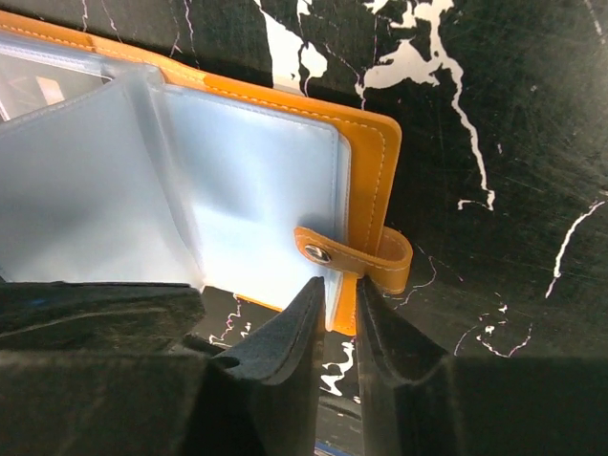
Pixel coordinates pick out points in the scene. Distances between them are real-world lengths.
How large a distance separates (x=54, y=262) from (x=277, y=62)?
3.71 inches

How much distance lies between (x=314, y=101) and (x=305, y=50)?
0.044 ft

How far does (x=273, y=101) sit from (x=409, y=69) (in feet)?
0.130

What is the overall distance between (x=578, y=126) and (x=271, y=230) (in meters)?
0.100

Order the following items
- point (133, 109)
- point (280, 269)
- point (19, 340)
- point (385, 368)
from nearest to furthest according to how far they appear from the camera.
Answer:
point (385, 368)
point (19, 340)
point (133, 109)
point (280, 269)

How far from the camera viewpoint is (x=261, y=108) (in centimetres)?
12.0

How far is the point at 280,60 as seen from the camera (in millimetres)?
114

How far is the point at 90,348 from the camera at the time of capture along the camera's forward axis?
0.105 metres

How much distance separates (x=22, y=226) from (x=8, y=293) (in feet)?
0.155

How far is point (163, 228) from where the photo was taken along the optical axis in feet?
0.547

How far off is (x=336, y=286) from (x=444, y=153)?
0.225ft

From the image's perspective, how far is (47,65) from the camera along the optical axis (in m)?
0.141

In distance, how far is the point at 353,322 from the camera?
0.172 meters

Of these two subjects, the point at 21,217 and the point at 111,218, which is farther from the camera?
the point at 111,218

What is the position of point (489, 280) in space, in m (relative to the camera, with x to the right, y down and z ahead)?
(0.062, 0.018, 0.133)

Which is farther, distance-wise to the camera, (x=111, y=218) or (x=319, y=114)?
(x=111, y=218)

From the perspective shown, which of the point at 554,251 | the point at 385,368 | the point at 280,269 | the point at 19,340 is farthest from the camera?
the point at 280,269

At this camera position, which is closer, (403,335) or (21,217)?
(403,335)

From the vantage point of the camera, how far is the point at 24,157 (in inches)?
4.70

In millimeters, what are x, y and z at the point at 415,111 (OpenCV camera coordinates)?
(29, -31, 107)

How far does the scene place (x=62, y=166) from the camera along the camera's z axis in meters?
0.128

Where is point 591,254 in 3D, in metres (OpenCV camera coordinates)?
(0.082, 0.008, 0.110)

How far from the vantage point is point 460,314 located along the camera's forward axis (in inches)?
5.88
